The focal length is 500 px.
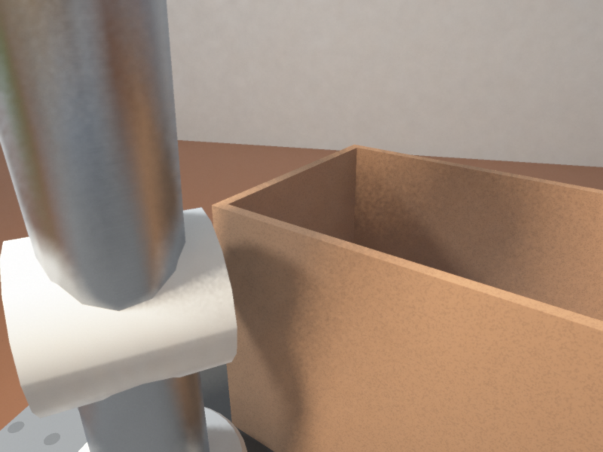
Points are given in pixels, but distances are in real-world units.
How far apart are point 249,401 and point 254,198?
0.177 meters

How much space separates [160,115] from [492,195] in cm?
31.1

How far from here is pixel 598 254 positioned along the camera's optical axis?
15.83 inches

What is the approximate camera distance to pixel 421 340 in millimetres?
297

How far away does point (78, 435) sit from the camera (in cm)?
45.7

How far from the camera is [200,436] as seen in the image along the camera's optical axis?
35.7cm

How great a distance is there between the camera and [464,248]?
47.2cm

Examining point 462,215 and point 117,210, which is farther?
point 462,215

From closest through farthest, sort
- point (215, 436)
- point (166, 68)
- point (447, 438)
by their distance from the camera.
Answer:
point (166, 68) < point (447, 438) < point (215, 436)

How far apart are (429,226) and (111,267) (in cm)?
32.1

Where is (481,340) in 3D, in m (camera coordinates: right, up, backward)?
(0.097, -0.062, -0.272)

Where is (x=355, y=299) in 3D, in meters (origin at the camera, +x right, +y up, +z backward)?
(0.034, -0.046, -0.318)

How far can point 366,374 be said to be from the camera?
1.101 ft

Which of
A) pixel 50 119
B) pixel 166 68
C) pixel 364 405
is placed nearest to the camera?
pixel 50 119

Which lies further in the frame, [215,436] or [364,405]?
[215,436]

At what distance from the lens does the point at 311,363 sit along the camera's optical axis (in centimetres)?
36.6

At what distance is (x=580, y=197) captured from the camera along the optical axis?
0.396 meters

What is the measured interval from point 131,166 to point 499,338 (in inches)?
8.05

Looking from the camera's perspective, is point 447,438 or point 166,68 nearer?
point 166,68

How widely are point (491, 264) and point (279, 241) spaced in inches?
8.87

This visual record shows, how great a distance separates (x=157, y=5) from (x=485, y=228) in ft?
1.129

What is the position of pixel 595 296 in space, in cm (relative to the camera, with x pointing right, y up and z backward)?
(24.2, -5.8, -41.5)

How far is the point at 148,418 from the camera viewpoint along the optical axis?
31.3cm
